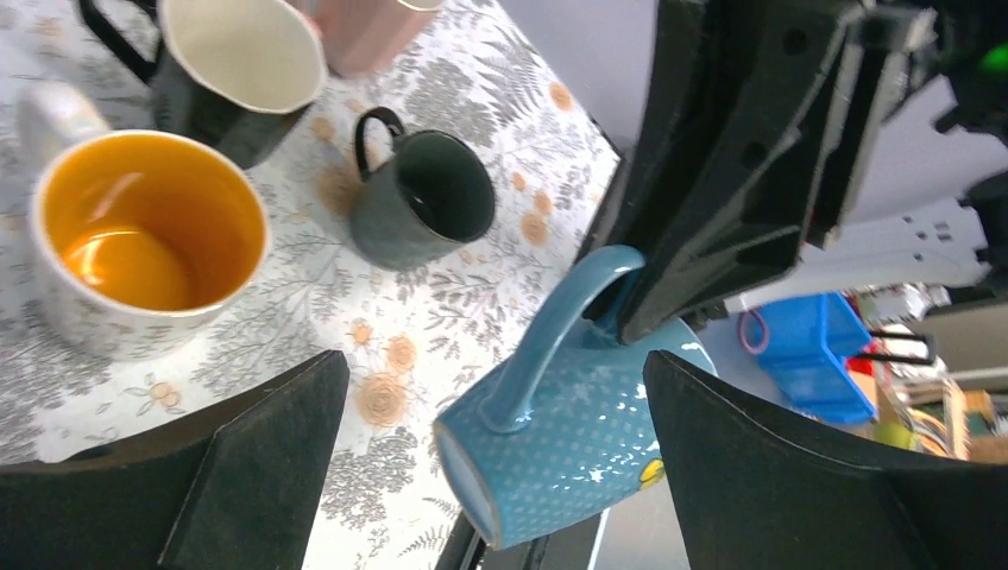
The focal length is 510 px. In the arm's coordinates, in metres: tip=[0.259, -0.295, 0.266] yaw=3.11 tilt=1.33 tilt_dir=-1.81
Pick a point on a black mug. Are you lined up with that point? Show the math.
Black mug: pixel (439, 208)
Going straight down, the gripper lands at: (254, 430)
Offset right in the picture: about 0.112 m
Offset up in the picture: about 0.196 m
Picture right, in the arm's axes = (cos(yaw), sin(yaw)) = (cos(3.11), sin(3.11)) = (-1.000, 0.032)
Picture up, in the arm's axes = (-sin(yaw), cos(yaw)) = (-0.032, -1.000)
Move = offset right * picture right + offset up * picture up = 0.112 * (-1.000, 0.032) + 0.196 * (-0.032, -1.000) = (-0.118, -0.192) m
Goal = tip + move = (0.259, -0.295) + (-0.118, -0.192) = (0.141, -0.487) m
Distance to move = sqrt((-0.118)^2 + (-0.192)^2) = 0.225 m
Lined up (within 0.02 m)? 0.225 >= 0.02, so no
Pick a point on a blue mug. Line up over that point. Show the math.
Blue mug: pixel (543, 436)
Going straight down, the gripper lands at: (254, 430)
Offset right in the picture: about 0.039 m
Offset up in the picture: about -0.019 m
Picture right, in the arm's axes = (cos(yaw), sin(yaw)) = (cos(3.11), sin(3.11)) = (-1.000, 0.032)
Picture up, in the arm's axes = (-sin(yaw), cos(yaw)) = (-0.032, -1.000)
Move = offset right * picture right + offset up * picture up = 0.039 * (-1.000, 0.032) + (-0.019) * (-0.032, -1.000) = (-0.038, 0.020) m
Goal = tip + move = (0.259, -0.295) + (-0.038, 0.020) = (0.221, -0.275) m
Distance to move = sqrt((-0.038)^2 + 0.020^2) = 0.043 m
Lined up to begin with (within 0.02 m)? 0.043 >= 0.02, so no
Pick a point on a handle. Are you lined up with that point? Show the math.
Handle: pixel (610, 261)
Going straight down, the gripper lands at: (254, 430)
Offset right in the picture: about 0.043 m
Offset up in the picture: about 0.039 m
Picture right, in the arm's axes = (cos(yaw), sin(yaw)) = (cos(3.11), sin(3.11)) = (-1.000, 0.032)
Picture up, in the arm's axes = (-sin(yaw), cos(yaw)) = (-0.032, -1.000)
Move = offset right * picture right + offset up * picture up = 0.043 * (-1.000, 0.032) + 0.039 * (-0.032, -1.000) = (-0.044, -0.038) m
Goal = tip + move = (0.259, -0.295) + (-0.044, -0.038) = (0.215, -0.333) m
Distance to move = sqrt((-0.044)^2 + (-0.038)^2) = 0.058 m
Lined up (within 0.02 m)? 0.058 >= 0.02, so no
